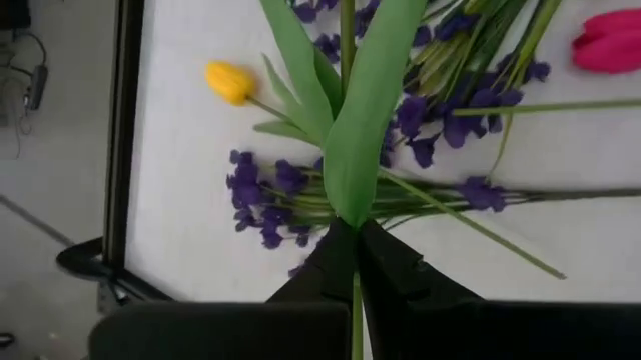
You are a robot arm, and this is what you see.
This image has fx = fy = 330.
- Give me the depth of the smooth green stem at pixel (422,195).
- About 9.9 in from the camera.
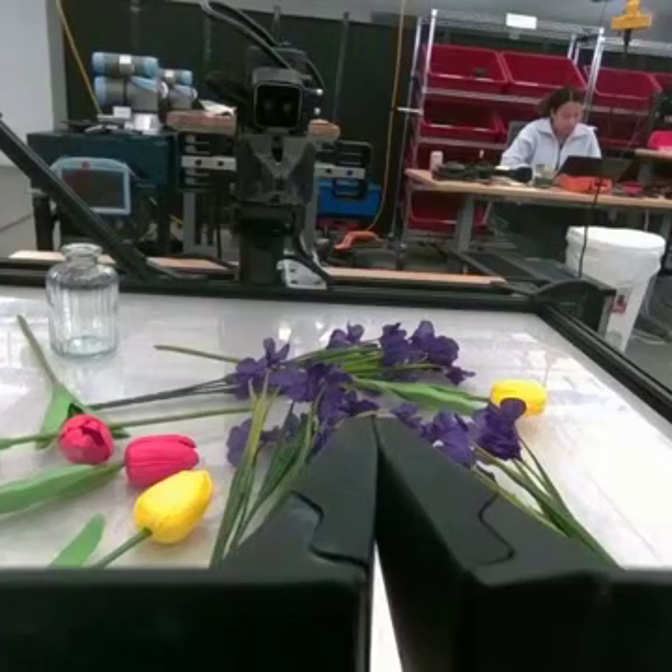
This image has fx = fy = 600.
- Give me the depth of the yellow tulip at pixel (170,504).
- About 12.8 in from the camera.
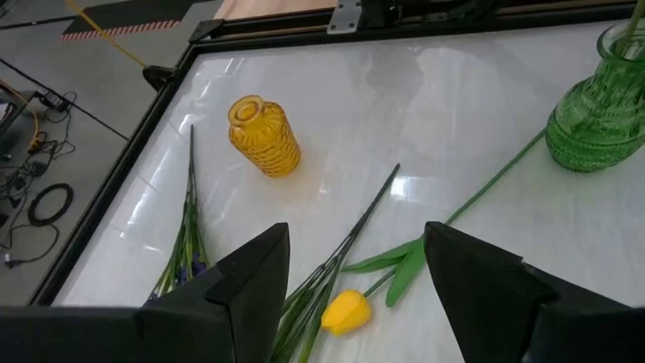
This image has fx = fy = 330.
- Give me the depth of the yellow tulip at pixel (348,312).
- About 11.7 in from the camera.
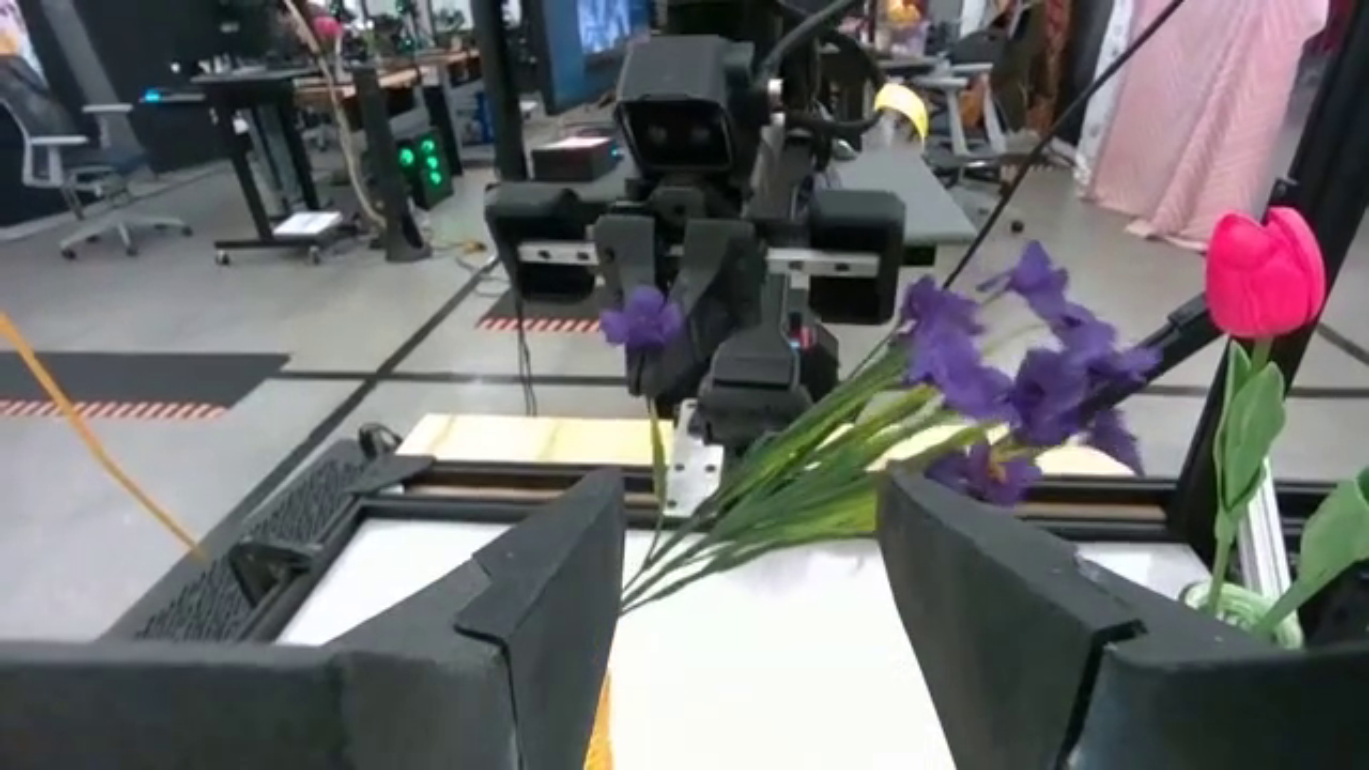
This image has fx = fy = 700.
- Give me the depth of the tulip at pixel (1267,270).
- About 9.5 in from the camera.
